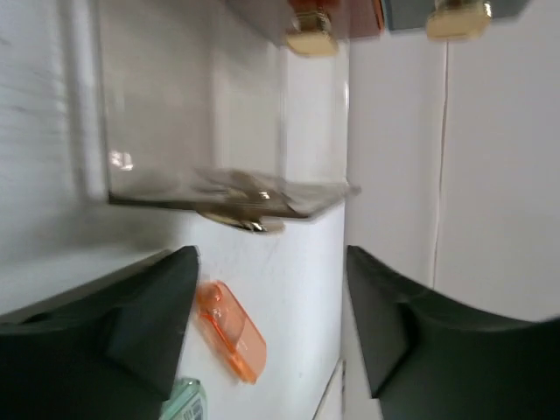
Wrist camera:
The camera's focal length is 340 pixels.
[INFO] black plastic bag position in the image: black plastic bag not found
